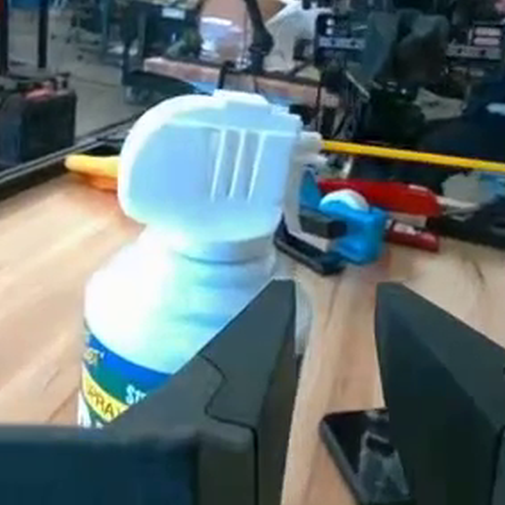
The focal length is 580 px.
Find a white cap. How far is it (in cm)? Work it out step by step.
Position in the image: (216, 152)
Edges: (123, 144), (297, 199)
Span in pixels = √((297 − 123)² + (199 − 144)²) = 182 px
True span ≈ 4.9 cm
Depth = focal length × true span ÷ span in pixels = 580 × 4.9 ÷ 182 = 15.6 cm
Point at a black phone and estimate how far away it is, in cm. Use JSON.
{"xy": [355, 429], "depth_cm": 35.8}
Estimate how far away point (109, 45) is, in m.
4.787
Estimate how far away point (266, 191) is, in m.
0.152
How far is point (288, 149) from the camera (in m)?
0.152
